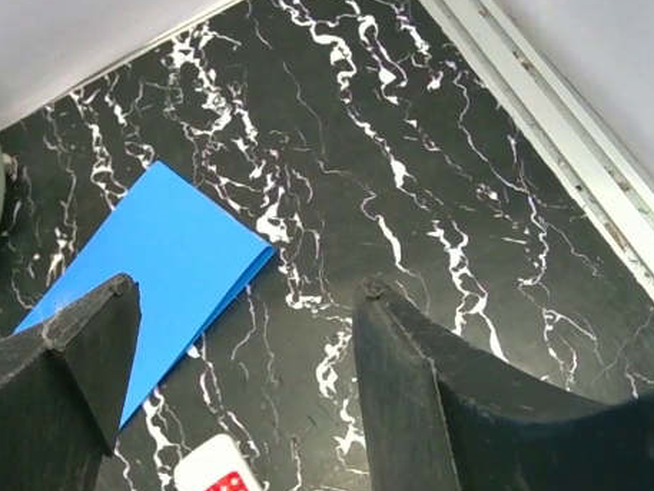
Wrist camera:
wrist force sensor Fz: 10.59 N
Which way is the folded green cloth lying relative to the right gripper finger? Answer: The folded item to the left of the right finger is blue, not green.
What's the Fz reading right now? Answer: 10.59 N
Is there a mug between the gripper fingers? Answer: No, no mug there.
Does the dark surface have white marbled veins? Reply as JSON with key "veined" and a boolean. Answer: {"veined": true}
How far back from point column 53, row 352 is point column 195, row 176 along the optical axis? Answer: 52.4 centimeters
